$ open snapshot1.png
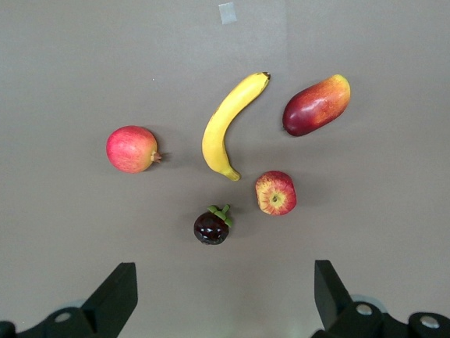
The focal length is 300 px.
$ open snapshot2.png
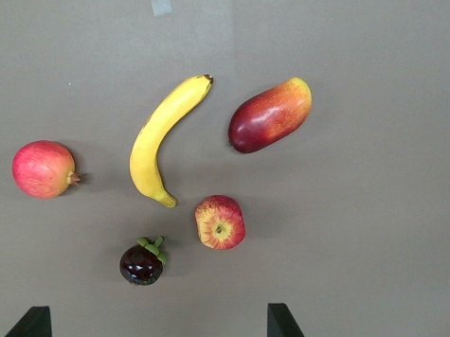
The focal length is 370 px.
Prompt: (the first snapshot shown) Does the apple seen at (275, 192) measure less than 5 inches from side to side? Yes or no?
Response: Yes.

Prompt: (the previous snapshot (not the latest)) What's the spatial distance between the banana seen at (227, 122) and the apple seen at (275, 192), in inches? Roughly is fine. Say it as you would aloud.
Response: Five inches.

